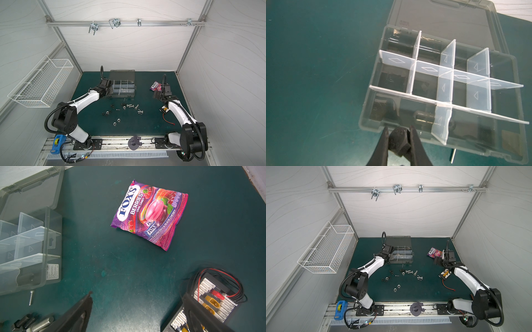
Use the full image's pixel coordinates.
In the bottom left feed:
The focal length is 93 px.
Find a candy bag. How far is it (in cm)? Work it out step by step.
Position in the image: (150, 213)
Edge pixels: (123, 200), (177, 223)
Size in pixels = √((177 - 123)² + (223 - 200)²) = 59 px
True size ≈ 14.2 cm
Depth = focal length × true size / size in pixels = 93 × 14.2 / 59 = 22.4 cm
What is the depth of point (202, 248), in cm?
20.3
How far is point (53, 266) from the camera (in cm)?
23.0
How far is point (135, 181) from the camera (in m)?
0.254
